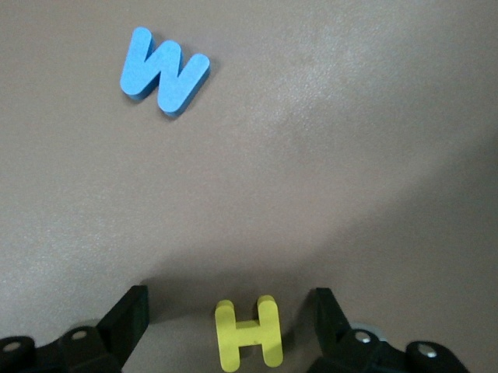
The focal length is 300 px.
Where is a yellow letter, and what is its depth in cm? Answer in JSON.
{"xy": [261, 332], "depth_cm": 13.7}
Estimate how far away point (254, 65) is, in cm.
14.5
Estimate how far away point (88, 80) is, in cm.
14.4
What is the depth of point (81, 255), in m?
0.144
